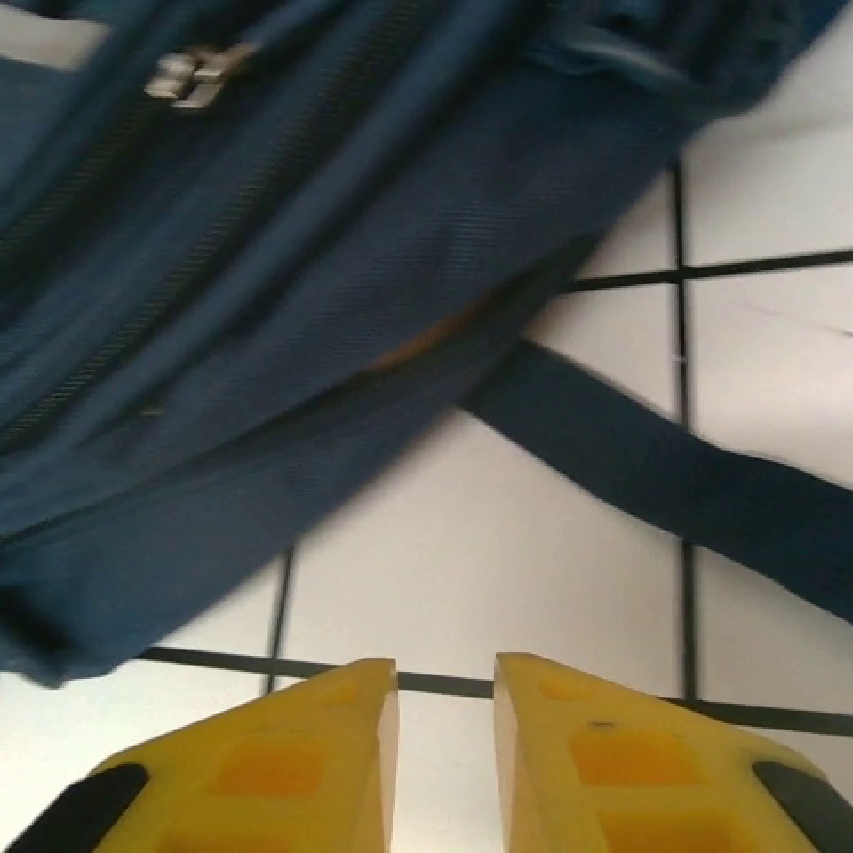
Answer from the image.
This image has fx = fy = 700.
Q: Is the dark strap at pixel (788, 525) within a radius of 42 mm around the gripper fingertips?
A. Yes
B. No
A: B. No
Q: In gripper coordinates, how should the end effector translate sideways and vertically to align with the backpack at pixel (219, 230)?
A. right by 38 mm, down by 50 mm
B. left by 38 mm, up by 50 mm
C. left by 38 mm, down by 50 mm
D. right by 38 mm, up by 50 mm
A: B. left by 38 mm, up by 50 mm
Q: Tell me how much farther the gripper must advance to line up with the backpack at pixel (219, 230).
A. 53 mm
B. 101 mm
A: A. 53 mm
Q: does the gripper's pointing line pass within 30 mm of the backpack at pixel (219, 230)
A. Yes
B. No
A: B. No
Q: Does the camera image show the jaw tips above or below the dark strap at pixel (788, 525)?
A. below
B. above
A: A. below
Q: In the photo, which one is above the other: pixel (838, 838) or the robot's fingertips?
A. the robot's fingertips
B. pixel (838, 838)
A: A. the robot's fingertips
